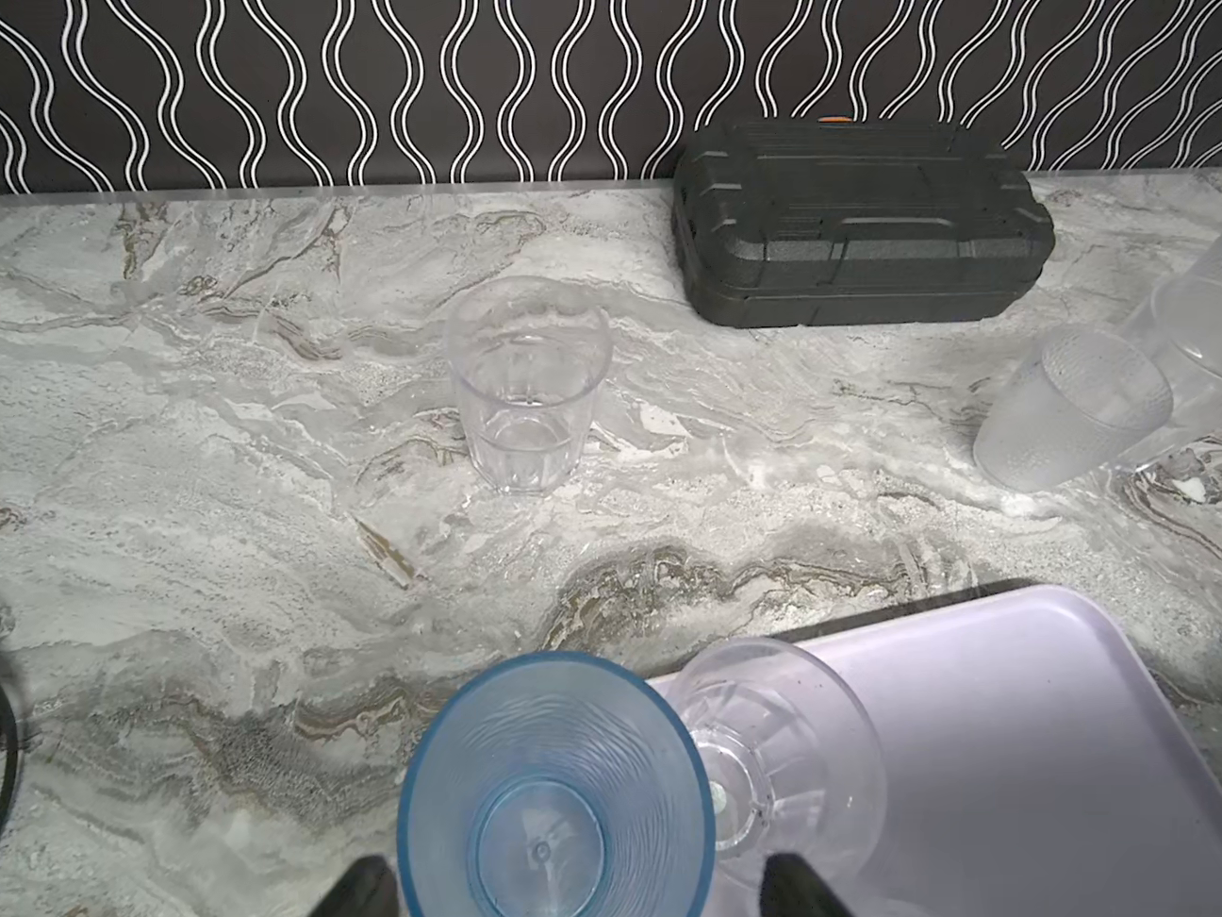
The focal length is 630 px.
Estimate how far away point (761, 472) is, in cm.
39.7
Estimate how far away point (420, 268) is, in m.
0.454
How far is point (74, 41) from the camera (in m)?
0.414
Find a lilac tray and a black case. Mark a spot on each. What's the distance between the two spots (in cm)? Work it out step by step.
Lilac tray: at (1065, 831), depth: about 31.0 cm
Black case: at (833, 222), depth: about 41.1 cm
Offset across the image: about 33.4 cm
Depth offset = 41.1 - 31.0 = 10.1 cm
Distance = sqrt(offset across the image^2 + depth offset^2) = sqrt(33.4^2 + 10.1^2) = 34.9 cm
